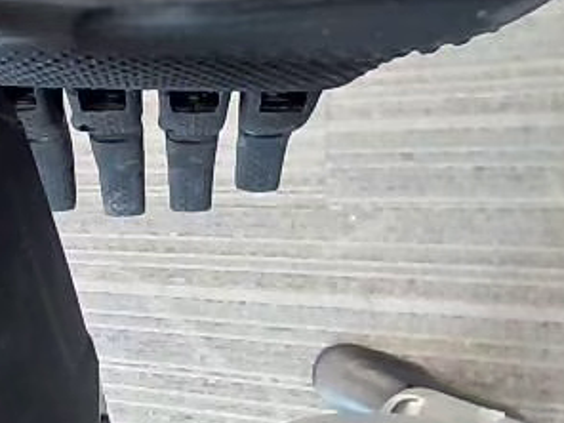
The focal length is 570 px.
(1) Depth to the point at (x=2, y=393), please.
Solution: 0.060 m
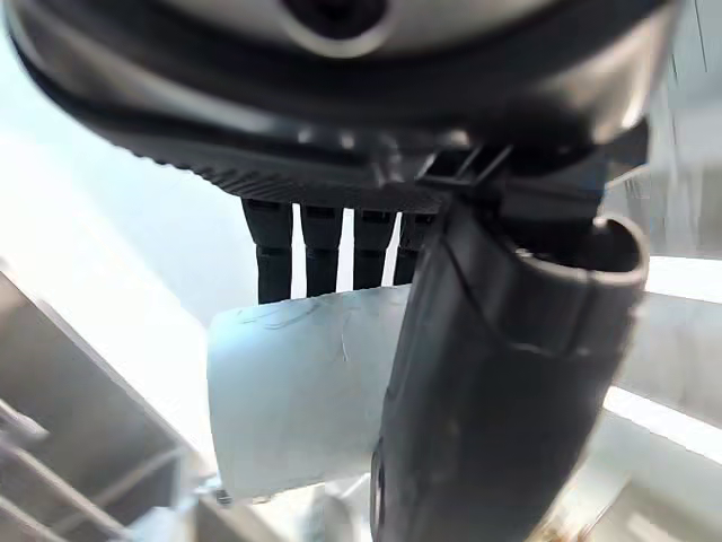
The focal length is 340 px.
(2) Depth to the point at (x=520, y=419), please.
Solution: 0.067 m
